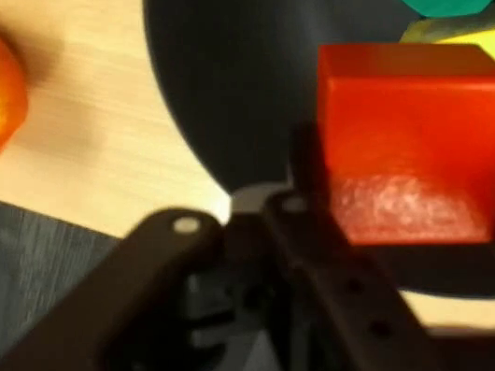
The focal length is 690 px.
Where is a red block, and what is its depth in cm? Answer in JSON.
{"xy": [414, 98], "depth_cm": 14.1}
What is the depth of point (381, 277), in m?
0.096
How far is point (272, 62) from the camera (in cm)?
24.6
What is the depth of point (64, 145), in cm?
35.4
